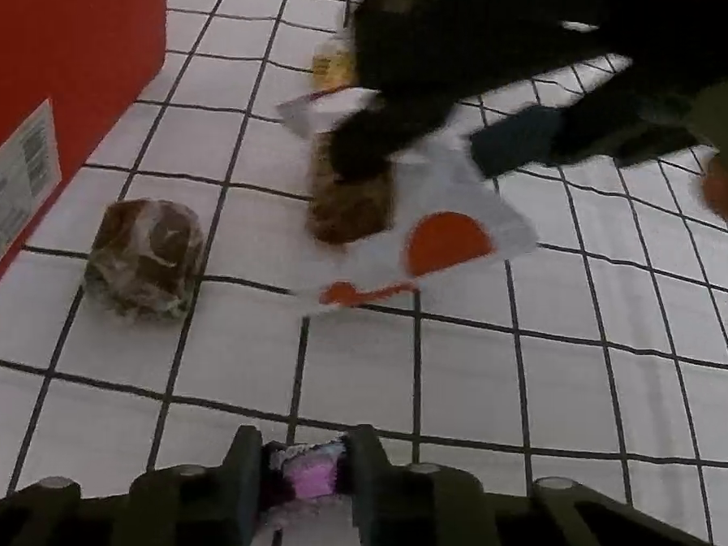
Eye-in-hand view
Q1. If you cropped rows off the bottom of the photo one at a time, which of the round brown wrapped cake at pixel (145, 258) or the small purple candy at pixel (306, 475) would disappear first?
A1. the small purple candy

Q2. If a level laser beam moves upward across the image from its bottom, which of the round brown wrapped cake at pixel (145, 258) or the small purple candy at pixel (306, 475) does it cross first?
A2. the small purple candy

Q3. Were the wrist camera rolled upside down about its lens axis, would the round brown wrapped cake at pixel (145, 258) show up to the left or right of the small purple candy at pixel (306, 475)?
A3. right

Q4. Seen from the camera, does reaching the round brown wrapped cake at pixel (145, 258) from its left put the hand between the small purple candy at pixel (306, 475) and the round brown wrapped cake at pixel (145, 258)?
A4. no

